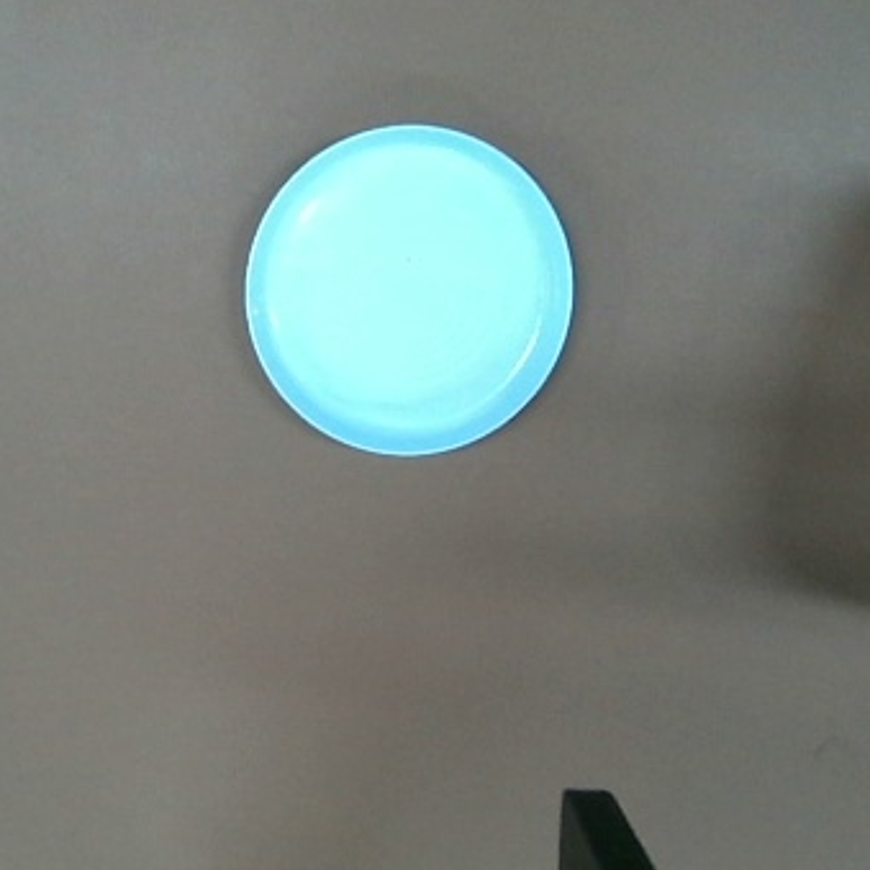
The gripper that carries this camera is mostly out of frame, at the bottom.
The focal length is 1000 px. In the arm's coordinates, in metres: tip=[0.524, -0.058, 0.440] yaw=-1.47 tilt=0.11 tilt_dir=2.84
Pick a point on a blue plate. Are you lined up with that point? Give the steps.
Blue plate: at (411, 293)
Going straight down, the gripper lands at: (342, 438)
Offset right in the image ≈ 0.042 m
Offset up in the image ≈ 0.083 m
Image right, in the arm's axes = (cos(yaw), sin(yaw)) = (cos(-1.47), sin(-1.47)) = (0.101, -0.995)
Image up, in the arm's axes = (-sin(yaw), cos(yaw)) = (0.995, 0.101)
Move = offset right × image right + offset up × image up = 0.042 × (0.101, -0.995) + 0.083 × (0.995, 0.101) = (0.087, -0.033) m
Target = tip + move = (0.524, -0.058) + (0.087, -0.033) = (0.611, -0.091) m
Distance to move = √(0.087² + (-0.033)²) = 0.093 m
Lined up (within 0.02 m)? 0.093 ≥ 0.02, so no
